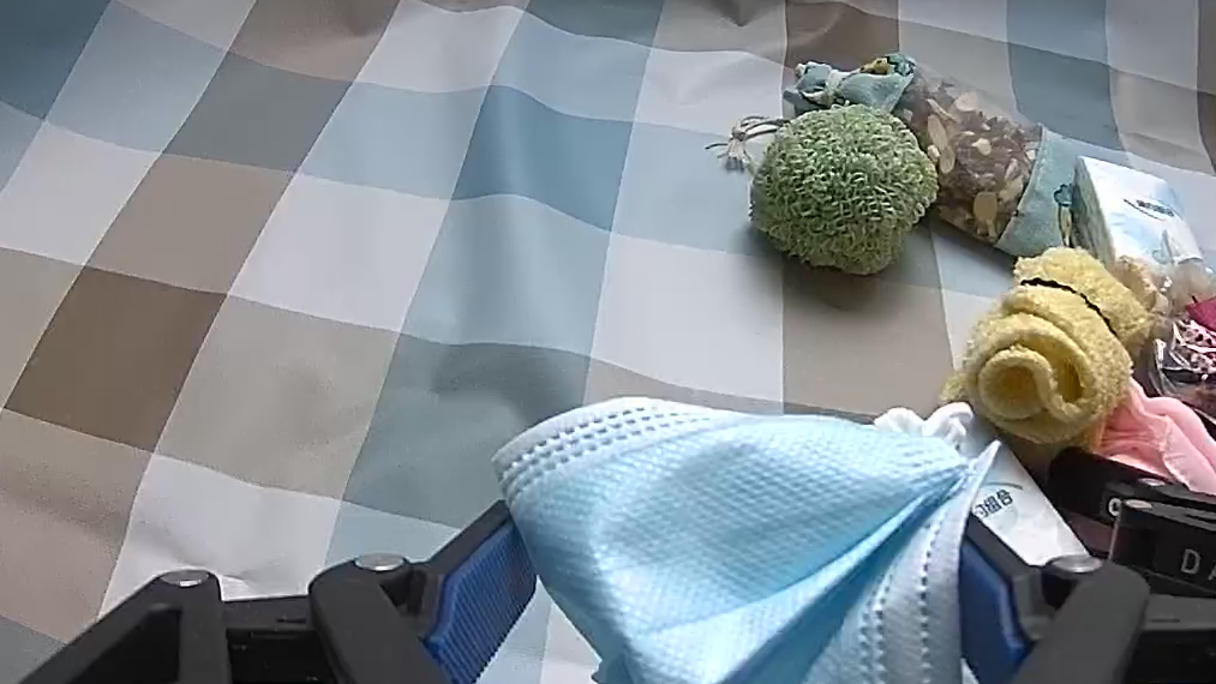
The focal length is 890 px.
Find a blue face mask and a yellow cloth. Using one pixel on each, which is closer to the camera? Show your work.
Blue face mask: pixel (759, 576), depth ≈ 12.2 cm
Yellow cloth: pixel (1044, 365), depth ≈ 24.6 cm
Comparison: 12.2 < 24.6
Closer to the camera: blue face mask
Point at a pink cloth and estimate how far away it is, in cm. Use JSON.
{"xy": [1151, 436], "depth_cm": 25.0}
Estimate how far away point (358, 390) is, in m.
0.253
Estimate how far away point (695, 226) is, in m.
0.332
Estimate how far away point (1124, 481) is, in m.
0.231
